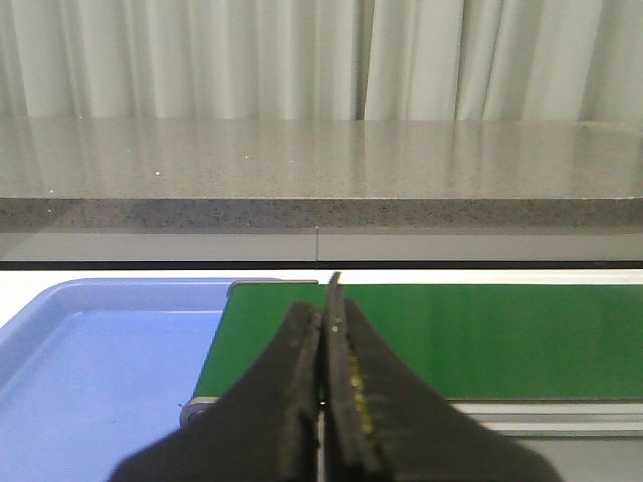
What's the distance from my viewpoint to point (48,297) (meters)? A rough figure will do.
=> 0.48 meters
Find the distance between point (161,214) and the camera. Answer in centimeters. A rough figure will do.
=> 58 centimeters
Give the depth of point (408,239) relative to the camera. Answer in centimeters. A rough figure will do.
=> 60 centimeters
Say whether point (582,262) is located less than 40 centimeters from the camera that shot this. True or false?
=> false
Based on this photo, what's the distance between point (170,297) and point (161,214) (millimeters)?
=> 117 millimeters
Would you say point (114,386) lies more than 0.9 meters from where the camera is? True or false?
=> false
